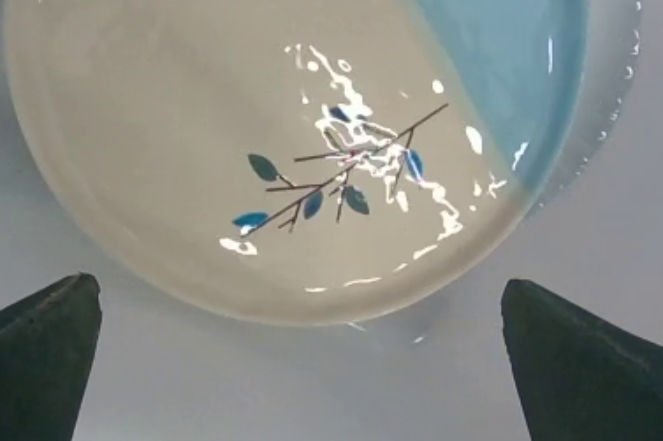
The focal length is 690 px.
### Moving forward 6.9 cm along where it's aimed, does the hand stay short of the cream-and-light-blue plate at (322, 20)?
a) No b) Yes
b

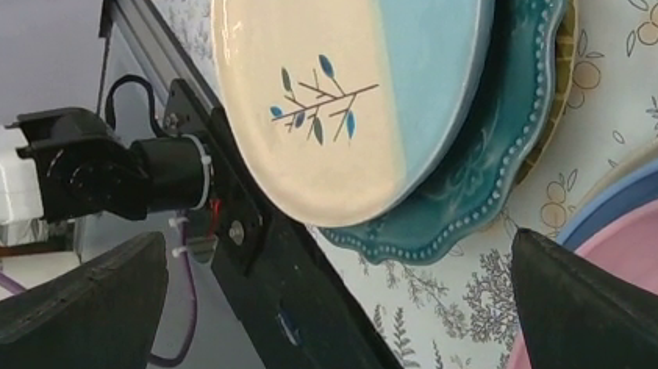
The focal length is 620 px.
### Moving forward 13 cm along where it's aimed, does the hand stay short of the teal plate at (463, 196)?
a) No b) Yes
a

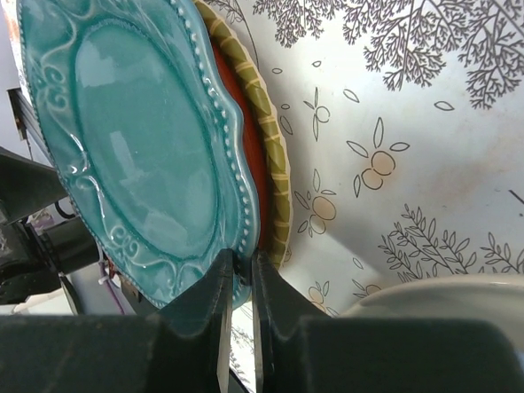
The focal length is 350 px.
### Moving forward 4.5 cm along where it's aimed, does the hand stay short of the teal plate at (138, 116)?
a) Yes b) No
a

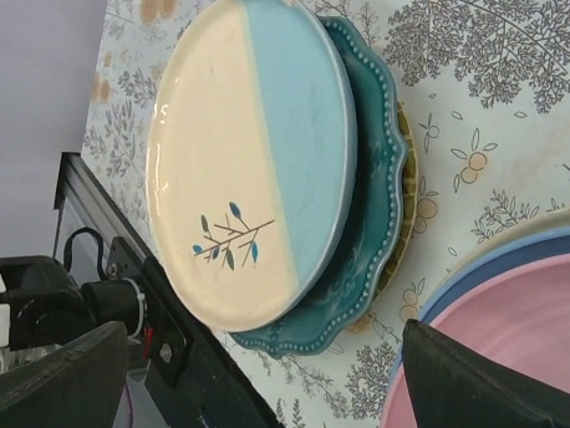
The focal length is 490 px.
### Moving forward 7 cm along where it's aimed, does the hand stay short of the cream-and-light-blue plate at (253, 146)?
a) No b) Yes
b

